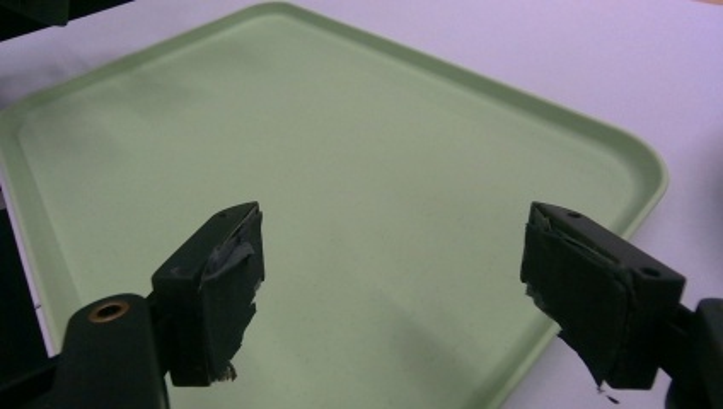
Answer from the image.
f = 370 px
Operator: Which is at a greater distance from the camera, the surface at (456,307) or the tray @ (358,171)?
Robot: tray @ (358,171)
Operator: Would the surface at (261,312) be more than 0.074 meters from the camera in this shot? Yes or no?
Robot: yes
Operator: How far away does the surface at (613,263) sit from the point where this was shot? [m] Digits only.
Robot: 0.069
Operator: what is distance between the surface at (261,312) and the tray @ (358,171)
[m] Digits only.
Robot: 0.096
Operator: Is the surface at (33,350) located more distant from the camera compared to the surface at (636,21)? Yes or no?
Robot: no
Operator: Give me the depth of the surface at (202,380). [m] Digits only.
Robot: 0.069
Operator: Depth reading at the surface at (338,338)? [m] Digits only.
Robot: 0.156
